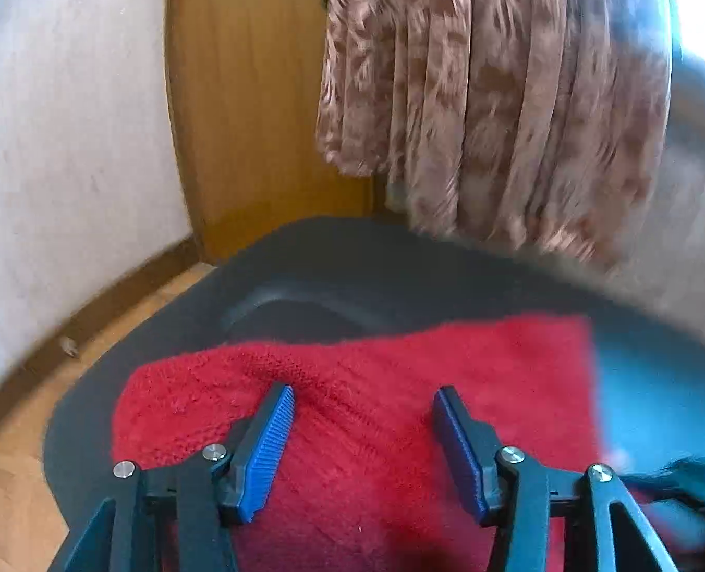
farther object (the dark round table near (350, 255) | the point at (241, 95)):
the point at (241, 95)
